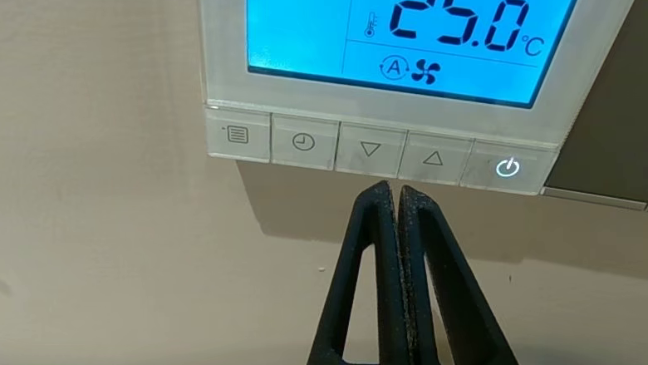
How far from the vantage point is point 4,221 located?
18.4 centimetres

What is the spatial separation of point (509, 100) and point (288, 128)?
0.166 feet

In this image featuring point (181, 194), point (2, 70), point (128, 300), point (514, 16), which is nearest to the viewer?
point (514, 16)

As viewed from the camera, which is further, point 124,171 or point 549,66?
point 124,171

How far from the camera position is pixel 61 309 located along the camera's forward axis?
8.50 inches

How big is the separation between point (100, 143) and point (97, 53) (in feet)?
0.096

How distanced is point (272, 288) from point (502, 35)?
123mm

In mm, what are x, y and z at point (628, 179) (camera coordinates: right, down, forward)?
(77, -1, 132)

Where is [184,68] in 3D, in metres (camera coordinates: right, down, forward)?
(-0.035, -0.028, 0.141)

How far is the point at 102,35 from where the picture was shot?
5.38 inches

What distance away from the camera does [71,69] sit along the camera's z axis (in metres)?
0.144

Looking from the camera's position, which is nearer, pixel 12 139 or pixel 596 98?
pixel 596 98

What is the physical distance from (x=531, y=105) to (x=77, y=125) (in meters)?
0.120

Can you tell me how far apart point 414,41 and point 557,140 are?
0.138 ft

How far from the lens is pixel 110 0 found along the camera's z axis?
0.131m

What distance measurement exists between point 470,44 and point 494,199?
61 millimetres

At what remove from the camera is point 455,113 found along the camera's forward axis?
0.123m

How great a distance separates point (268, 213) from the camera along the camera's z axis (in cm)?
17.2

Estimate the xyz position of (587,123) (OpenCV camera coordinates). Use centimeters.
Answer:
(6.2, -1.4, 12.5)

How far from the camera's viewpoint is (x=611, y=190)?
13.5 centimetres

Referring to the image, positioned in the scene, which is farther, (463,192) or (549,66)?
(463,192)

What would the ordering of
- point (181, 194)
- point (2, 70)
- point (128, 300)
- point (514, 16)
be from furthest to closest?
1. point (128, 300)
2. point (181, 194)
3. point (2, 70)
4. point (514, 16)

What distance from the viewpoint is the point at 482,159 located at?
13.0 centimetres
